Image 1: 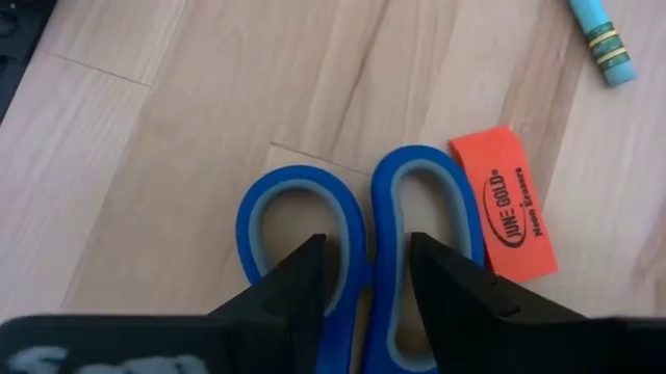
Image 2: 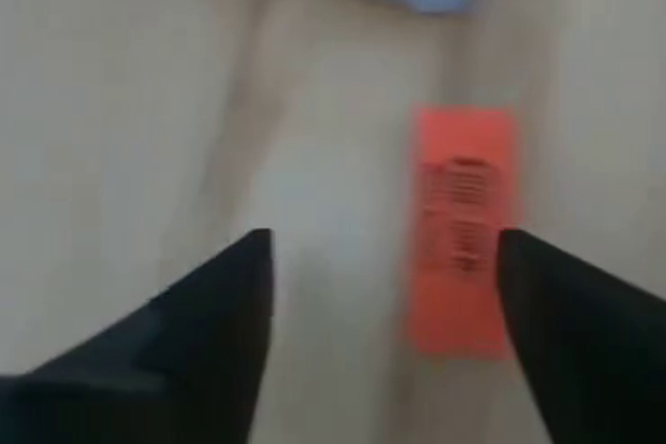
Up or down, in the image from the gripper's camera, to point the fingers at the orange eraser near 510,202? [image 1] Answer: up
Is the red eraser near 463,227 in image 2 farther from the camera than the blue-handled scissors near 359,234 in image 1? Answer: yep
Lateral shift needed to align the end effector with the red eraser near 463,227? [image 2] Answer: right 1.6 cm
